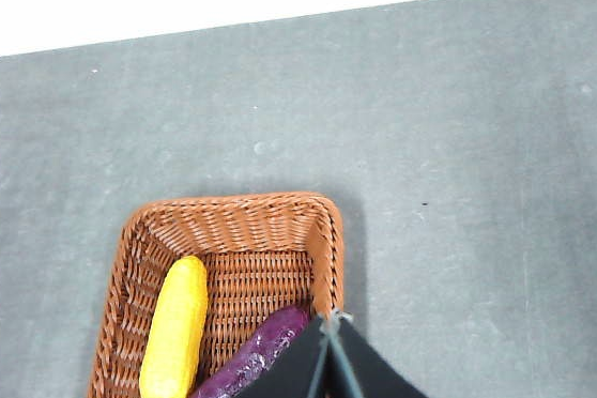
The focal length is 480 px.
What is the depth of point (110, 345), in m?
0.374
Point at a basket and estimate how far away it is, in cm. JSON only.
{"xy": [270, 249], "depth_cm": 45.5}
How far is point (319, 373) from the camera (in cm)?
9.9
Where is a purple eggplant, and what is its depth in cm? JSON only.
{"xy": [256, 356], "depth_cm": 37.2}
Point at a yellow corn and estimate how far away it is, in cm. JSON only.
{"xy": [170, 360], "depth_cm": 37.7}
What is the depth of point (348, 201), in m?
0.483
